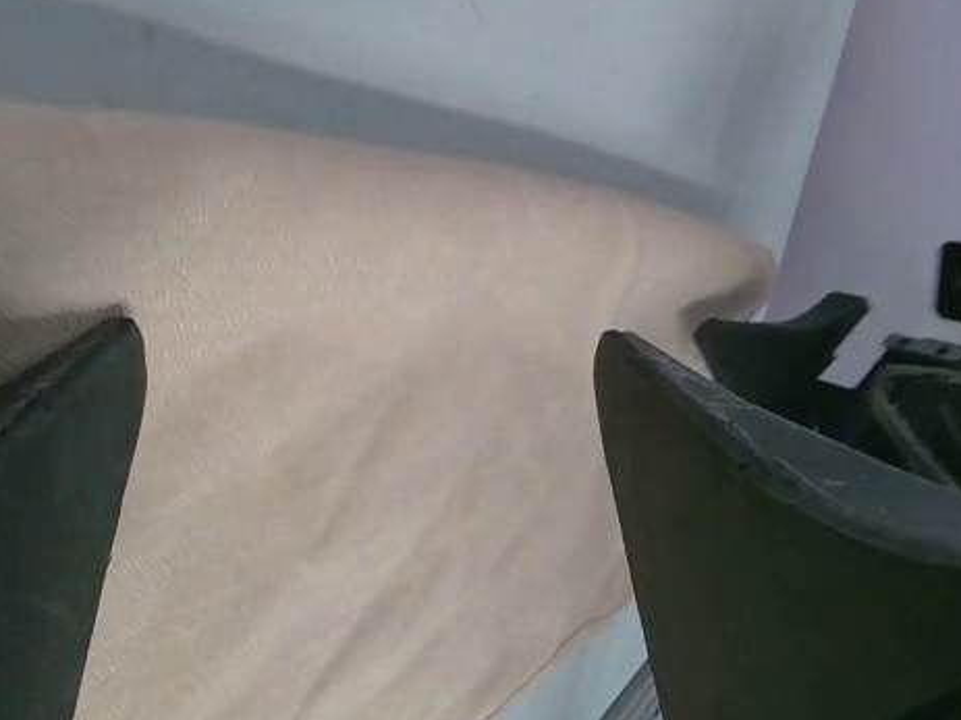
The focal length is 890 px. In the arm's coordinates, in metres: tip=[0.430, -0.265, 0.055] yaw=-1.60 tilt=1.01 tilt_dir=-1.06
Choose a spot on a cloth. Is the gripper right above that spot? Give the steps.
Cloth: at (370, 550)
Going straight down, the gripper lands at: (207, 289)
Gap right in the image ~ 0.055 m
Gap up in the image ~ -0.109 m
Image right, in the arm's axes = (cos(yaw), sin(yaw)) = (cos(-1.60), sin(-1.60)) = (-0.029, -1.000)
Image up, in the arm's axes = (-sin(yaw), cos(yaw)) = (1.000, -0.029)
Move = gap right * image right + gap up * image up = 0.055 * (-0.029, -1.000) + (-0.109) * (1.000, -0.029) = (-0.111, -0.052) m
Goal = tip + move = (0.430, -0.265) + (-0.111, -0.052) = (0.319, -0.317) m
Length of the move = sqrt((-0.111)**2 + (-0.052)**2) = 0.123 m
Lined up (within 0.02 m)? 0.123 >= 0.02, so no
